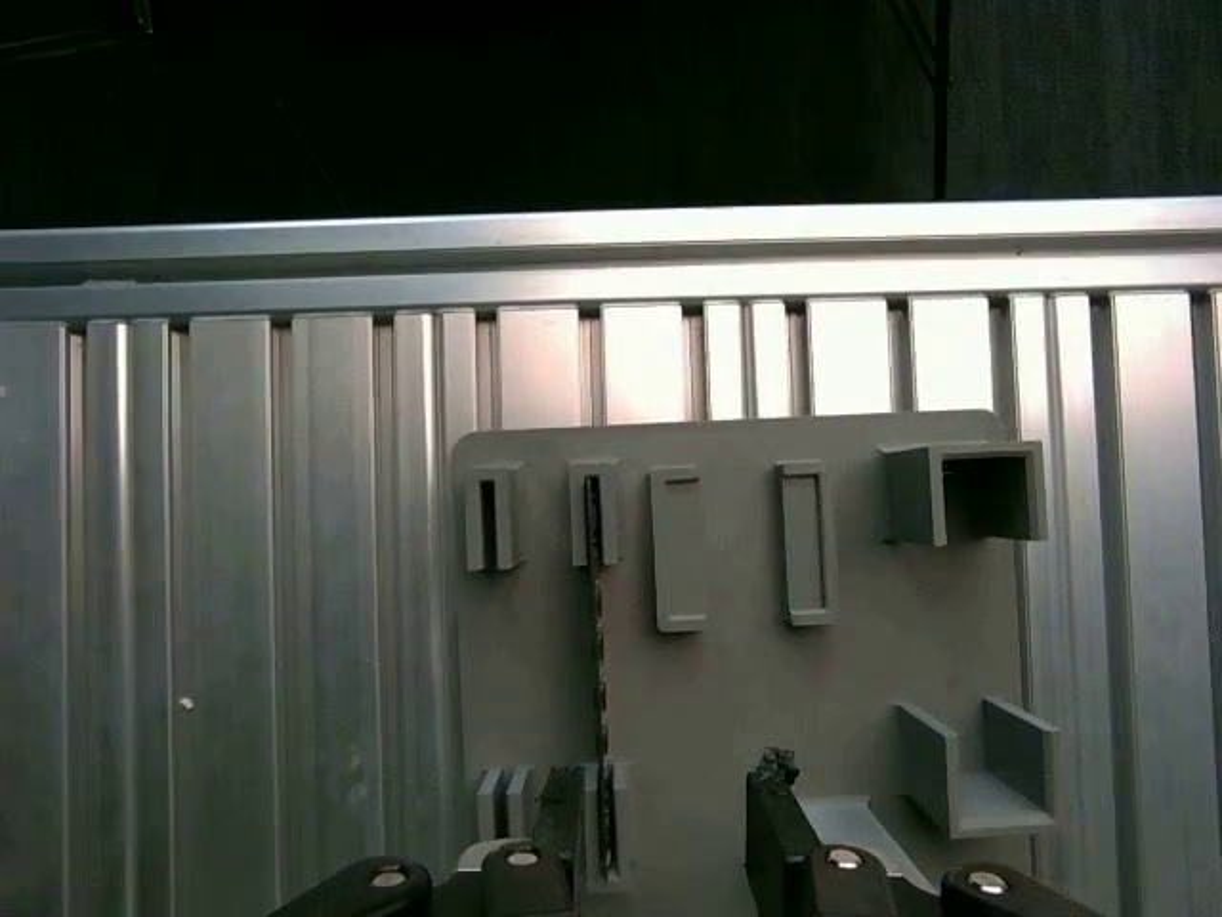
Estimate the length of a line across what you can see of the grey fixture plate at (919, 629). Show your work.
Physical size ≈ 20.7 cm
Edges: (463, 681), (1018, 656)
Size in the image = √((1018 - 463)² + (681 - 656)²) = 556 px
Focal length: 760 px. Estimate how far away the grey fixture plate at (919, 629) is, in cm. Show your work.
Distance from the camera = focal length · physical size / size in the image = 760 · 20.7 / 556 = 28.3 cm
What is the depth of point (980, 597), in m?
0.281
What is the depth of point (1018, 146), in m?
1.087
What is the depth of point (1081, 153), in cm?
108.9
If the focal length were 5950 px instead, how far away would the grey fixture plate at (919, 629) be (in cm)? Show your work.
Distance from the camera = focal length · physical size / size in the image = 5950 · 20.7 / 556 = 221.5 cm
